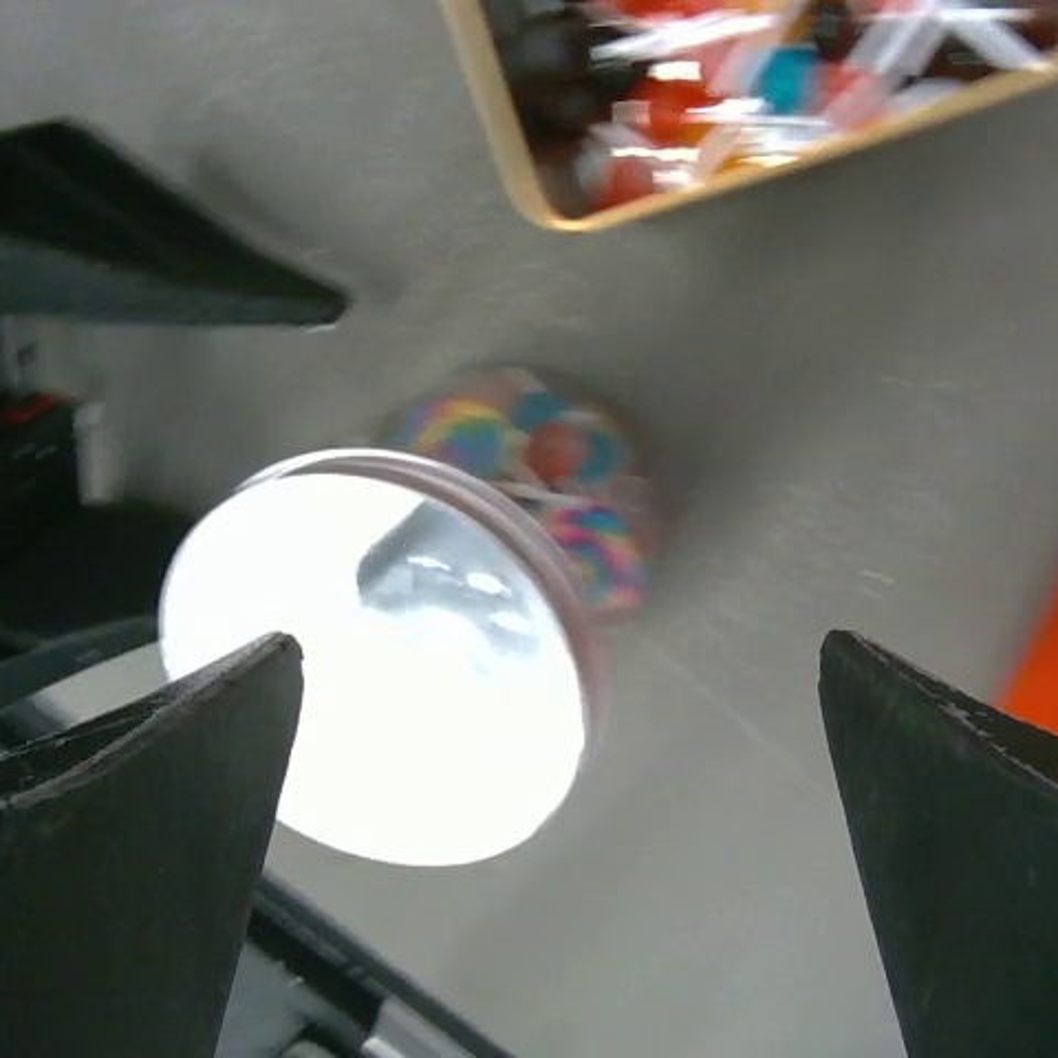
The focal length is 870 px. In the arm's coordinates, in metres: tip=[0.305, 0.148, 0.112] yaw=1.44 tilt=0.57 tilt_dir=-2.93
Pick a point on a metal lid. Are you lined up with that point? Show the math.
Metal lid: pixel (433, 607)
Where the gripper would land: (560, 653)
Error right in the picture ≈ -0.021 m
Error up in the picture ≈ 0.008 m
Picture right, in the arm's axes = (cos(yaw), sin(yaw)) = (cos(1.44), sin(1.44)) = (0.130, 0.991)
Picture up, in the arm's axes = (-sin(yaw), cos(yaw)) = (-0.991, 0.130)
Move = error right × picture right + error up × picture up = -0.021 × (0.130, 0.991) + 0.008 × (-0.991, 0.130) = (-0.011, -0.020) m
Goal = tip + move = (0.305, 0.148) + (-0.011, -0.020) = (0.294, 0.128) m
Length of the move = √((-0.011)² + (-0.020)²) = 0.023 m
Lined up (within 0.02 m)? 0.023 ≥ 0.02, so no
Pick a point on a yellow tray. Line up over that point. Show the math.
Yellow tray: pixel (477, 34)
Where the gripper would land: (560, 653)
Error right in the picture ≈ -0.038 m
Error up in the picture ≈ 0.112 m
Picture right, in the arm's axes = (cos(yaw), sin(yaw)) = (cos(1.44), sin(1.44)) = (0.130, 0.991)
Picture up, in the arm's axes = (-sin(yaw), cos(yaw)) = (-0.991, 0.130)
Move = error right × picture right + error up × picture up = -0.038 × (0.130, 0.991) + 0.112 × (-0.991, 0.130) = (-0.116, -0.023) m
Goal = tip + move = (0.305, 0.148) + (-0.116, -0.023) = (0.189, 0.125) m
Length of the move = √((-0.116)² + (-0.023)²) = 0.118 m
Already lined up (within 0.02 m)? 0.118 ≥ 0.02, so no
